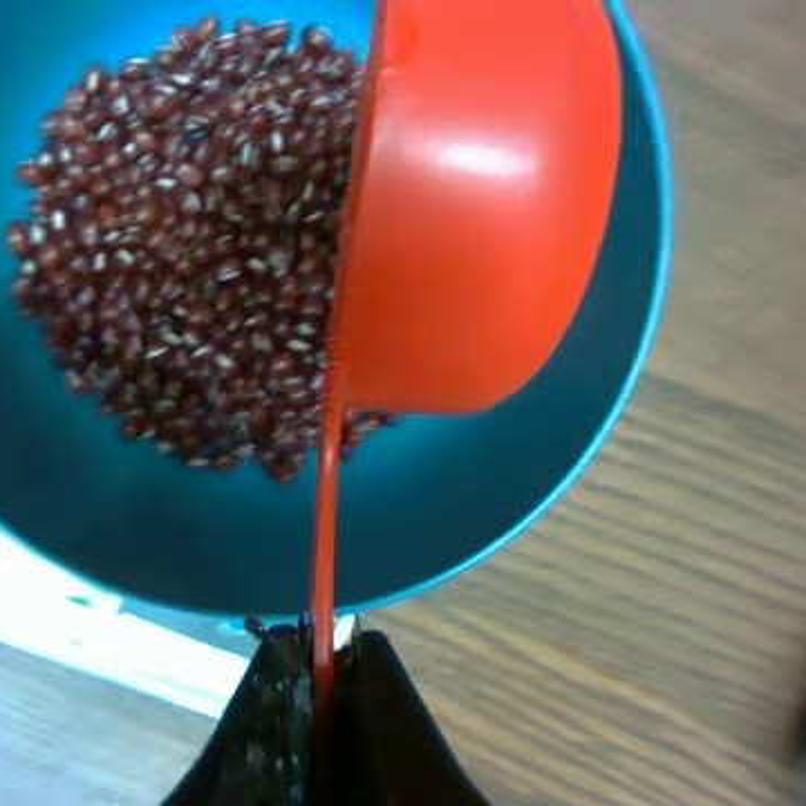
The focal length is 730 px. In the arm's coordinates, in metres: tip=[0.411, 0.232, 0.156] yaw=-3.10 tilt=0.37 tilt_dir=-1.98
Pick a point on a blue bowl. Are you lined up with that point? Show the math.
Blue bowl: pixel (184, 536)
Going straight down, the gripper lands at: (281, 492)
Offset right in the image ≈ -0.024 m
Offset up in the image ≈ -0.006 m
Image right, in the arm's axes = (cos(yaw), sin(yaw)) = (cos(-3.10), sin(-3.10)) = (-0.999, -0.042)
Image up, in the arm's axes = (-sin(yaw), cos(yaw)) = (0.042, -0.999)
Move = offset right × image right + offset up × image up = -0.024 × (-0.999, -0.042) + (-0.006) × (0.042, -0.999) = (0.024, 0.007) m
New position = tip + move = (0.411, 0.232) + (0.024, 0.007) = (0.435, 0.239) m
Length of the move = √(0.024² + 0.007²) = 0.025 m
Lined up (within 0.02 m)? 0.025 ≥ 0.02, so no
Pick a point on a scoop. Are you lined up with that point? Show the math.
Scoop: pixel (489, 135)
Going straight down, the gripper lands at: (281, 492)
Offset right in the image ≈ 0.018 m
Offset up in the image ≈ 0.067 m
Image right, in the arm's axes = (cos(yaw), sin(yaw)) = (cos(-3.10), sin(-3.10)) = (-0.999, -0.042)
Image up, in the arm's axes = (-sin(yaw), cos(yaw)) = (0.042, -0.999)
Move = offset right × image right + offset up × image up = 0.018 × (-0.999, -0.042) + 0.067 × (0.042, -0.999) = (-0.015, -0.068) m
New position = tip + move = (0.411, 0.232) + (-0.015, -0.068) = (0.396, 0.164) m
Length of the move = √((-0.015)² + (-0.068)²) = 0.070 m
Lined up (within 0.02 m)? 0.070 ≥ 0.02, so no
